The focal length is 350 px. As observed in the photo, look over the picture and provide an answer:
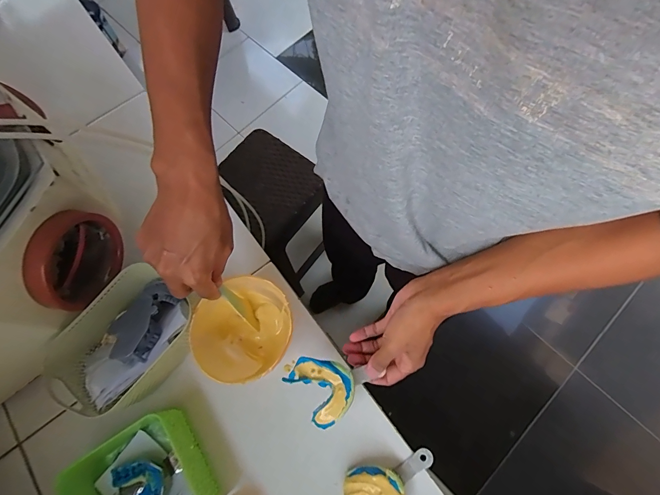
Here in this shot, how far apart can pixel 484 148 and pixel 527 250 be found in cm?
16.9

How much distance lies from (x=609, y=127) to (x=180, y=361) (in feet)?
1.640

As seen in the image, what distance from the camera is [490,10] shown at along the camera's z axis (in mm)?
163

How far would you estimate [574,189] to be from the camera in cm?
21.5

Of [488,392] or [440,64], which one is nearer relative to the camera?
[440,64]

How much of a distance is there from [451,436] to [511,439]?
22.2 centimetres

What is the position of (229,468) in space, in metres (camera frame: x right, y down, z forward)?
(-0.127, 0.278, 0.442)

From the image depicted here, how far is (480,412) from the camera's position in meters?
1.319

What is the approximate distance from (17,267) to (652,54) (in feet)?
1.670

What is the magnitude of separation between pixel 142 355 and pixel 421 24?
43.8cm

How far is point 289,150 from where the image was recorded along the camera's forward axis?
3.277 ft

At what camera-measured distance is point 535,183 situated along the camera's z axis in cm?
22.6

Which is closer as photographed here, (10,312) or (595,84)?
(595,84)

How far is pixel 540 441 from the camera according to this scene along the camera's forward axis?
1.174 metres

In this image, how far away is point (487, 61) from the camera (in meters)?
0.179

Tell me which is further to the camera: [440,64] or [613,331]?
[613,331]

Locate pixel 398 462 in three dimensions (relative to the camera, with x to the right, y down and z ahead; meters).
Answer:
(0.083, 0.264, 0.429)

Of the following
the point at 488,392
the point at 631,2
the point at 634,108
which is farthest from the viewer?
the point at 488,392

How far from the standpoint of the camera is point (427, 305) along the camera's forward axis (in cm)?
37.3

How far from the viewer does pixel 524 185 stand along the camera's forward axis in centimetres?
23.2

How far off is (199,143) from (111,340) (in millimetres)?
321

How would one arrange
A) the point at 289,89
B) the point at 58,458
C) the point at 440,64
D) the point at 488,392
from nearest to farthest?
the point at 440,64
the point at 58,458
the point at 488,392
the point at 289,89

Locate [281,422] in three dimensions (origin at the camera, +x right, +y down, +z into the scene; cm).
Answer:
(-6.6, 23.8, 47.5)
